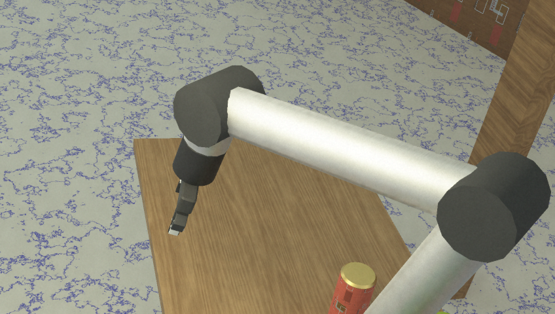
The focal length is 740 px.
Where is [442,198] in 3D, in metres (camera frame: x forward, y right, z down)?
(0.830, 0.185, 0.047)

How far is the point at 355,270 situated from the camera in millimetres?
1310

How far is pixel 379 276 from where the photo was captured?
1.489 m

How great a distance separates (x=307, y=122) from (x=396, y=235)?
70.4 centimetres

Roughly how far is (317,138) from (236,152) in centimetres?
82.0

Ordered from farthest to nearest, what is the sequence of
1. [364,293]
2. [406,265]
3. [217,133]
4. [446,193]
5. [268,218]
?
1. [268,218]
2. [364,293]
3. [217,133]
4. [406,265]
5. [446,193]

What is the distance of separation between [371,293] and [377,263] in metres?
0.219

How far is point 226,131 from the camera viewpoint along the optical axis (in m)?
1.049

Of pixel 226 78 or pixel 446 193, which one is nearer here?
pixel 446 193

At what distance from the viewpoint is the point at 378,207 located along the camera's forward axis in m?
1.673

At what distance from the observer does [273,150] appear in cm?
100.8

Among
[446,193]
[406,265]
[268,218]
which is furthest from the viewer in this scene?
[268,218]

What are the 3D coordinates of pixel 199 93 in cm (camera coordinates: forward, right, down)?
(103.3, -10.9, -8.9)

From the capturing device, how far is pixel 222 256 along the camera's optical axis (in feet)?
4.795

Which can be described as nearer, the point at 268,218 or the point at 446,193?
the point at 446,193

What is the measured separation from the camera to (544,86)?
2189 millimetres

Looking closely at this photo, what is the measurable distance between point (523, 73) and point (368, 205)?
859 millimetres

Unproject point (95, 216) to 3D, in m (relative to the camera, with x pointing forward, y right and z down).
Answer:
(2.756, -0.680, 0.221)

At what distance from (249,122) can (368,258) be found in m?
0.617

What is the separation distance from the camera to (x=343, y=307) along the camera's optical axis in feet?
4.314

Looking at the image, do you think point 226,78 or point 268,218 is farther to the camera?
point 268,218

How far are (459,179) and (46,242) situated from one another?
6.740ft

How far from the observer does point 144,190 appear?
158.8 cm
